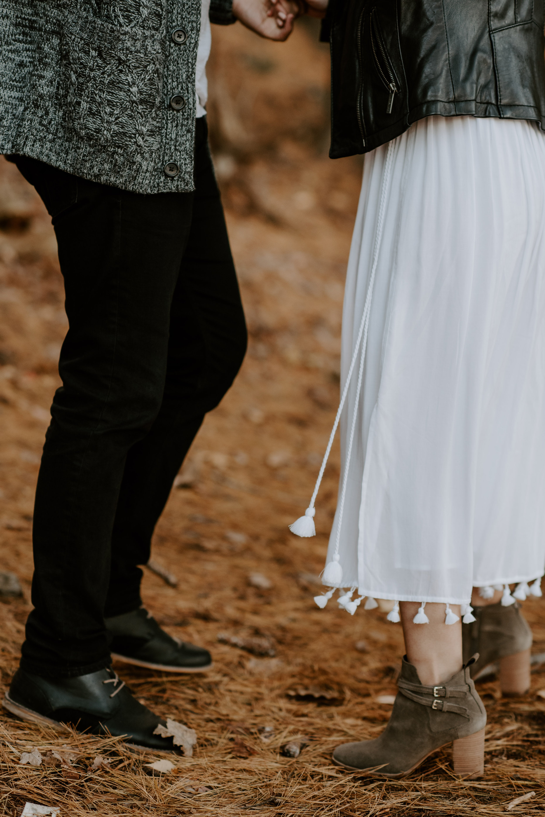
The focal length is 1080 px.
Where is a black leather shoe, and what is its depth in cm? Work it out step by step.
Location: (86, 706)
Opposite edges: (11, 686), (171, 739)
Apparent span = √((171 - 11)² + (739 - 686)²) = 169 px
Real span ≈ 25.6 cm
Distance from the camera = focal length × real span / apparent span = 1080 × 25.6 / 169 = 163.6 cm
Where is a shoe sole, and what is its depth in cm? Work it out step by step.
Location: (461, 745)
Opposite edges: (337, 765), (482, 752)
Apparent span = √((482 - 337)² + (765 - 752)²) = 146 px
Real span ≈ 21.5 cm
Distance from the camera = focal length × real span / apparent span = 1080 × 21.5 / 146 = 159.0 cm
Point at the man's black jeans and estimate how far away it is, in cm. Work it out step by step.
Location: (125, 393)
Opposite edges: (68, 675), (198, 119)
Apparent span = √((198 - 68)² + (675 - 119)²) = 571 px
Real span ≈ 85.5 cm
Distance from the camera = focal length × real span / apparent span = 1080 × 85.5 / 571 = 161.7 cm
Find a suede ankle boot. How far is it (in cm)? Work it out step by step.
Location: (425, 728)
Opposite edges: (338, 764), (482, 703)
Apparent span = √((482 - 338)² + (764 - 703)²) = 156 px
Real span ≈ 23.0 cm
Distance from the camera = focal length × real span / apparent span = 1080 × 23.0 / 156 = 159.2 cm
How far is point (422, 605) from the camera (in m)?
1.53
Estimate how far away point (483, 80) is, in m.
1.50
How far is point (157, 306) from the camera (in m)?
1.61
